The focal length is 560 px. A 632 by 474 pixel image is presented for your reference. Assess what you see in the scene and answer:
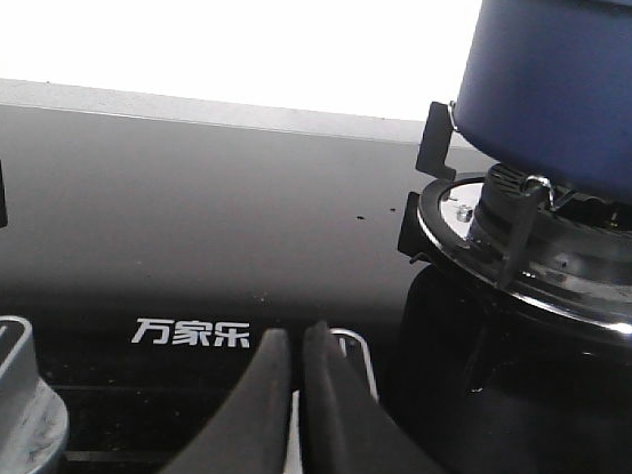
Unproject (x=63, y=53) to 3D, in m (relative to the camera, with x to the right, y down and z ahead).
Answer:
(-0.233, -0.170, 0.510)

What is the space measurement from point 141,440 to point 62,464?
24mm

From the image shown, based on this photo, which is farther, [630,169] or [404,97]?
[404,97]

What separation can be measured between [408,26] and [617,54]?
0.33 metres

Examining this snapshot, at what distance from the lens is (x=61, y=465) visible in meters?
0.17

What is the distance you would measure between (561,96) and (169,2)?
375 mm

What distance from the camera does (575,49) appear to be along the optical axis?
0.800 feet

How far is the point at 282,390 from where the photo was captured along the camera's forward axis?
8.8 centimetres

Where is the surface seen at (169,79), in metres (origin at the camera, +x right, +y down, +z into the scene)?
(-0.141, -0.152, 0.534)

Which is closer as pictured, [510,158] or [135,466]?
[135,466]

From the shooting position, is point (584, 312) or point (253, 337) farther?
point (584, 312)

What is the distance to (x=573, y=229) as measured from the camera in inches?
11.53

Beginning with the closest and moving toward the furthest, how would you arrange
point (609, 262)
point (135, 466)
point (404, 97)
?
point (135, 466) < point (609, 262) < point (404, 97)

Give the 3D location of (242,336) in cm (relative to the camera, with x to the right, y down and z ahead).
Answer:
(-3.1, 4.2, 23.8)

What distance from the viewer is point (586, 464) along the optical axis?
206 mm

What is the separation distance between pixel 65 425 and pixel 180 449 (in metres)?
0.04

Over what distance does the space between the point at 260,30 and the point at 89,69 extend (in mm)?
164

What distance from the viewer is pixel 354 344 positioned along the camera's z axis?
214 mm

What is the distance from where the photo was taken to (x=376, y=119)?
22.34 inches

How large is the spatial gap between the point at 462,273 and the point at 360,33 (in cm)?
31.3

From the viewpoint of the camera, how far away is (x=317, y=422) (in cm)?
8.6

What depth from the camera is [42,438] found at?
0.16m

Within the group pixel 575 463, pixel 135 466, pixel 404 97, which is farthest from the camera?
pixel 404 97
